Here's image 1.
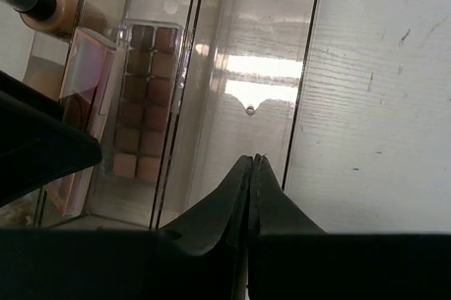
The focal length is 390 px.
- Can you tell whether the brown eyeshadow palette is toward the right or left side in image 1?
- left
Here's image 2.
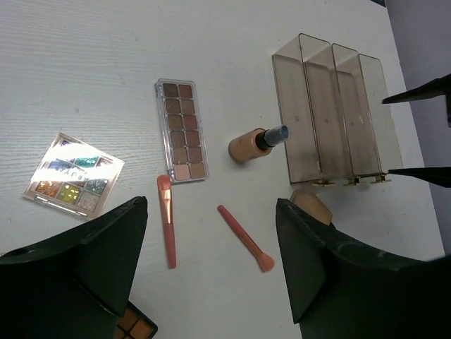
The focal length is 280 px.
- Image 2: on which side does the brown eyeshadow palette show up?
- left
